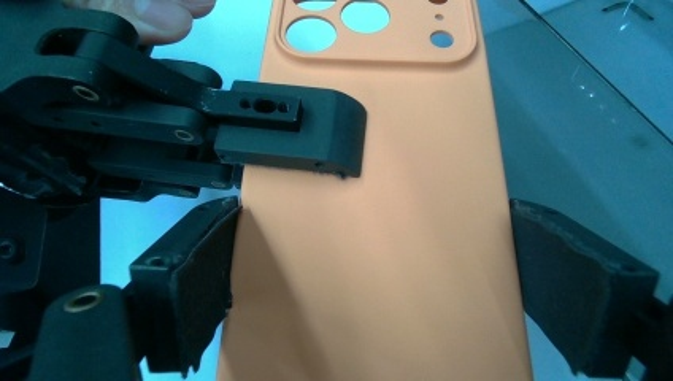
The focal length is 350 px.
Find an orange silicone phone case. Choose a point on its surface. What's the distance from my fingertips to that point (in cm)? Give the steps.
Where the fingertips would meet: pixel (363, 210), depth ≈ 11.2 cm
Orange silicone phone case: pixel (375, 281), depth ≈ 7.9 cm
Forward = object depth − fingertip depth = 7.9 − 11.2 = -3.3 cm
Right of the fingertips ≈ 0.0 cm
Down from the fingertips ≈ 1.4 cm
Total distance = √(forward² + right² + down²) = √((-3.3)² + 0.0² + 1.4²) = 3.6 cm
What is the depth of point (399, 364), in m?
0.076
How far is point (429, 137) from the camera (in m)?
0.088
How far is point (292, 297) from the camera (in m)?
0.079
